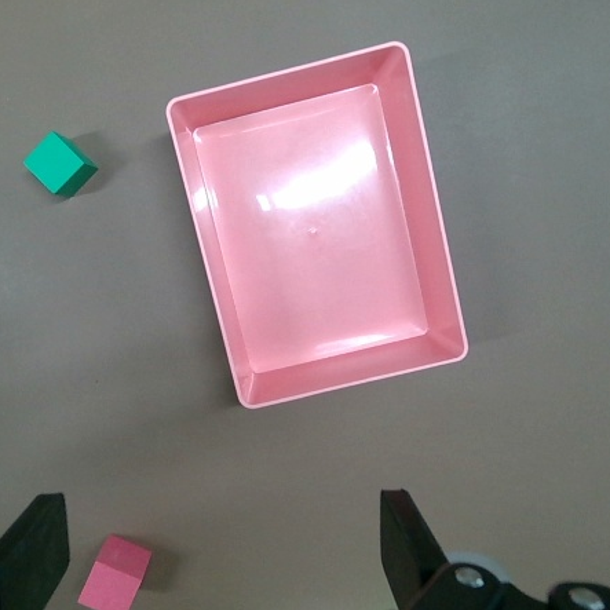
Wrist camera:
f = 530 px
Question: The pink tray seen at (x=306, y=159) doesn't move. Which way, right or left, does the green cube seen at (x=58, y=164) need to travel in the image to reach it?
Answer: right

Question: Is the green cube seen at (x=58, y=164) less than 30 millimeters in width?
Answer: no

